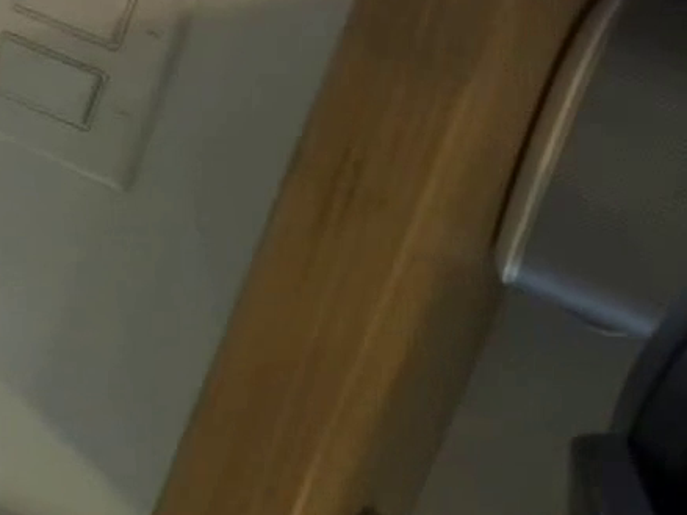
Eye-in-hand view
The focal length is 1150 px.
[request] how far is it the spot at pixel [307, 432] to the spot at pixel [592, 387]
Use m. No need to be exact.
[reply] 0.32
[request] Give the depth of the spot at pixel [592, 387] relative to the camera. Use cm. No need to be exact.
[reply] 58
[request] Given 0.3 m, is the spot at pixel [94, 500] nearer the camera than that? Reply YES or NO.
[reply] NO
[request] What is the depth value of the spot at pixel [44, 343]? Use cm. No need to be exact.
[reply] 66
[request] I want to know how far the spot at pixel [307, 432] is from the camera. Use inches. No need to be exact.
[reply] 12
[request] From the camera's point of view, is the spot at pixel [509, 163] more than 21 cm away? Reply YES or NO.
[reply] YES
